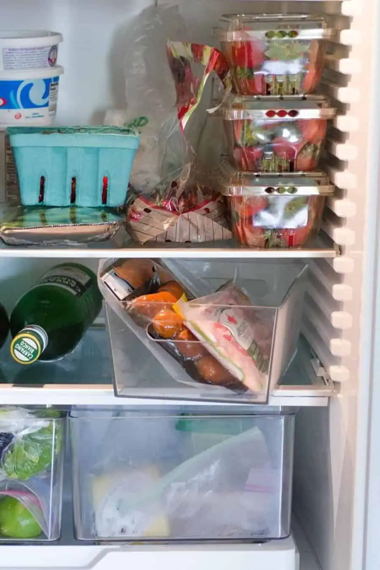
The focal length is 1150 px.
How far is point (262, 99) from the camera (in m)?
1.217
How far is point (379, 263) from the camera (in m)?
1.136
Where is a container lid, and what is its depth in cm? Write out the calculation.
Position in the image: (277, 107)
Opposite edges: (218, 109), (335, 109)
Size in the image = 335 - 218 = 117 px
Real size ≈ 12.2 cm
Distance = focal length × real size / size in the image = 1150 × 12.2 / 117 = 119.9 cm
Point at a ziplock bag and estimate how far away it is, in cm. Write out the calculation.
Position in the image: (190, 176)
Opposite edges: (174, 241), (200, 44)
Size in the image = √((200 - 174)² + (241 - 44)²) = 199 px
Real size ≈ 22.1 cm
Distance = focal length × real size / size in the image = 1150 × 22.1 / 199 = 127.7 cm
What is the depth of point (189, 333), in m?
1.205
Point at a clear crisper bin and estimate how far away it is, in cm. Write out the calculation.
Position in the image: (180, 475)
Opposite edges: (73, 473), (291, 476)
Size in the image = √((291 - 73)² + (476 - 473)²) = 218 px
Real size ≈ 24.6 cm
Distance = focal length × real size / size in the image = 1150 × 24.6 / 218 = 129.8 cm
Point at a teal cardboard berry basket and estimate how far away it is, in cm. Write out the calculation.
Position in the image: (73, 164)
Opposite edges: (16, 164), (131, 165)
Size in the image = √((131 - 16)² + (165 - 164)²) = 115 px
Real size ≈ 12.5 cm
Distance = focal length × real size / size in the image = 1150 × 12.5 / 115 = 125.0 cm
